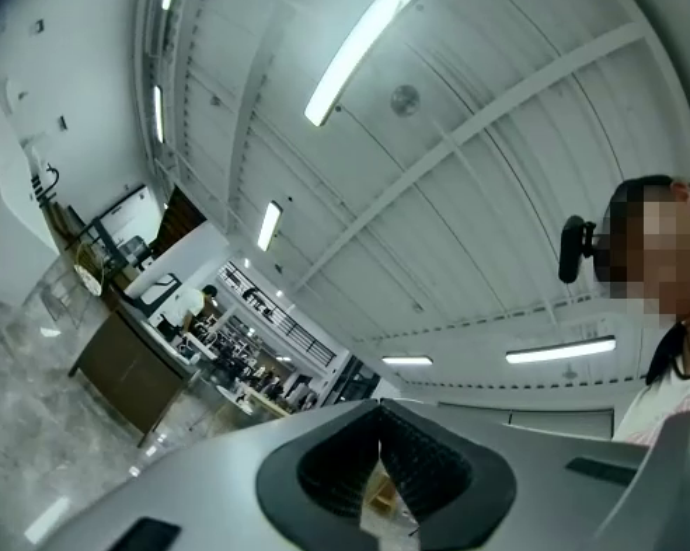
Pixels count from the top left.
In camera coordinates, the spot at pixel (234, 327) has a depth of 6.51 m.
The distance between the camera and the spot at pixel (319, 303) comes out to 4.36 m.
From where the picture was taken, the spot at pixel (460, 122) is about 1.16 m away.
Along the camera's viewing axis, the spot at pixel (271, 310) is 6.51 m out.
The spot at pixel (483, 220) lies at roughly 1.50 m from the camera.
